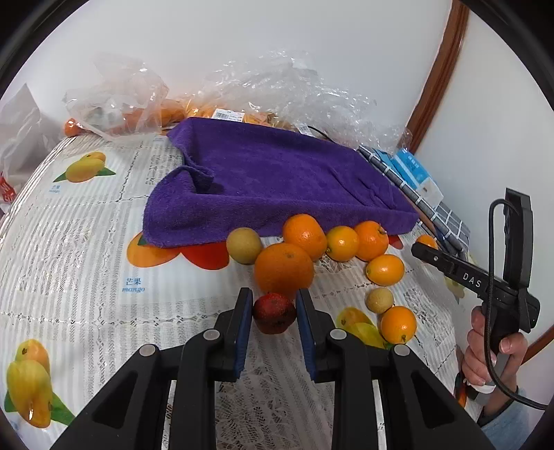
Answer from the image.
camera distance difference the point at (308,187) vs the point at (174,293) = 14.5 cm
3D distance between the point at (217,170) and the point at (308,187) = 11.8 cm
the point at (217,170) camera distance = 23.4 cm
larger camera distance the point at (302,394) or the point at (104,214) = The point at (104,214)
